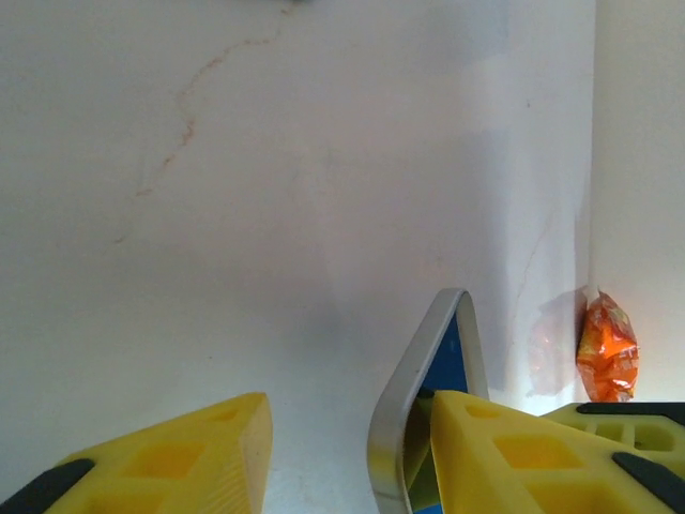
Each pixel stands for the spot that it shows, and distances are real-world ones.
As the crow flies, pixel (440, 397) to pixel (501, 66) is 25 centimeters.
From where the picture was taken, pixel (15, 229) is about 8 centimeters away.
From the viewpoint of this photo, pixel (575, 262) is 47 centimeters away.
